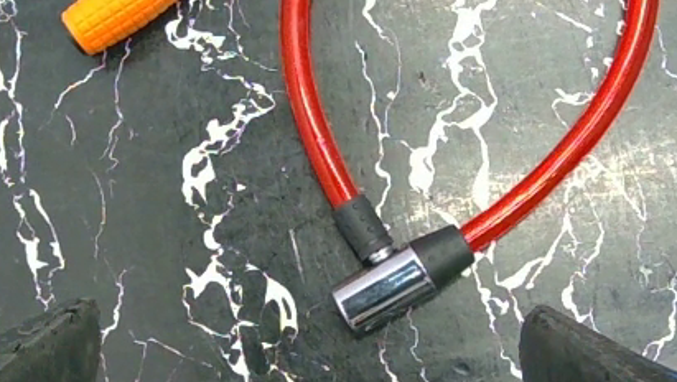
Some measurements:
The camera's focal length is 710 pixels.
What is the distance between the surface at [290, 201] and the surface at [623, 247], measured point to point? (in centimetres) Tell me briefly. Taking depth into account, the surface at [290, 201] and the surface at [623, 247] are 14.8 centimeters apart.
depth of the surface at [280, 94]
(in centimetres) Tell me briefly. The estimated depth of the surface at [280, 94] from the camera is 34.3 centimeters.
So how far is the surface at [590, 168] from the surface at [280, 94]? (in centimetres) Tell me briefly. Measured point to point, the surface at [590, 168] and the surface at [280, 94] are 14.5 centimeters apart.
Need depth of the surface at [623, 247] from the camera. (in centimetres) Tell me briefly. From where the picture was taken, the surface at [623, 247] is about 30.9 centimeters away.
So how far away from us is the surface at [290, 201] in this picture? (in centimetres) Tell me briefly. From the lens, the surface at [290, 201] is about 33.2 centimeters away.
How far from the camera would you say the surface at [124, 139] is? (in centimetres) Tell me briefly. The surface at [124, 139] appears at a camera distance of 34.9 centimeters.
